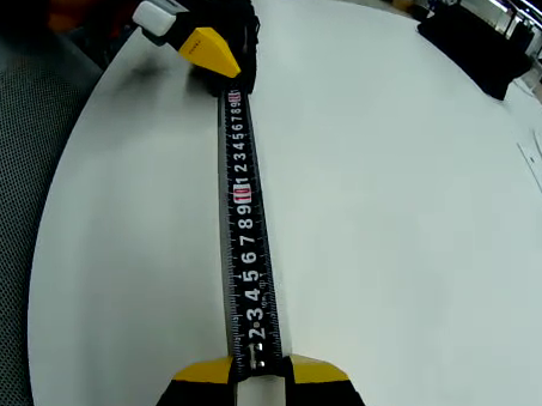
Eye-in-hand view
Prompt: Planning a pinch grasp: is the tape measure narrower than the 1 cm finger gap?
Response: No

